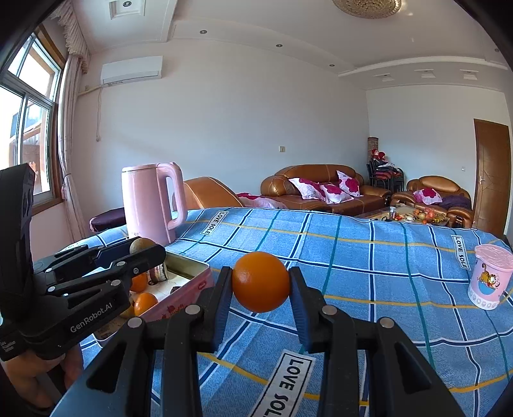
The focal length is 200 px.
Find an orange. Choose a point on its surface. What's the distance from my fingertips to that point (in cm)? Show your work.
Where the fingertips would meet: pixel (260, 275), depth ≈ 12.9 cm
Orange: pixel (260, 282), depth ≈ 10.4 cm
Ahead = object depth - fingertip depth = 10.4 - 12.9 = -2.5 cm
Right of the fingertips ≈ 0.0 cm
Down from the fingertips ≈ -0.3 cm
Total distance = √(ahead² + right² + down²) = √((-2.5)² + 0.0² + (-0.3)²) = 2.5 cm
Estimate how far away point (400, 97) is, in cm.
272.3
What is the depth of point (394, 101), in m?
2.891
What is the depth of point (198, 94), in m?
2.035
